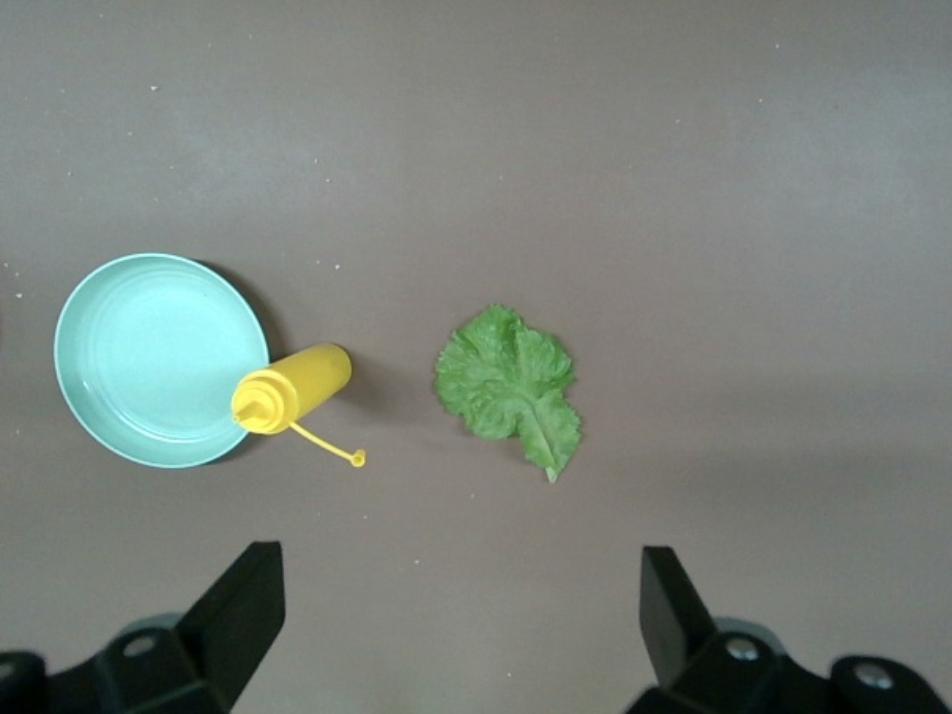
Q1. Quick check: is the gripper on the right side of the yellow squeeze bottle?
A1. yep

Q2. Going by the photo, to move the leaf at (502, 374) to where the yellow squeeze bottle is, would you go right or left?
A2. left

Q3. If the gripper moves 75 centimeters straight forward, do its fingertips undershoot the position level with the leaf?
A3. nope

